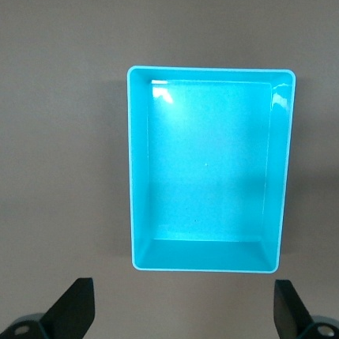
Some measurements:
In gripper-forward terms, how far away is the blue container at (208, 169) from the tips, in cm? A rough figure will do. About 41 cm.
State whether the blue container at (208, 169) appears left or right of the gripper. Going by the photo, right.
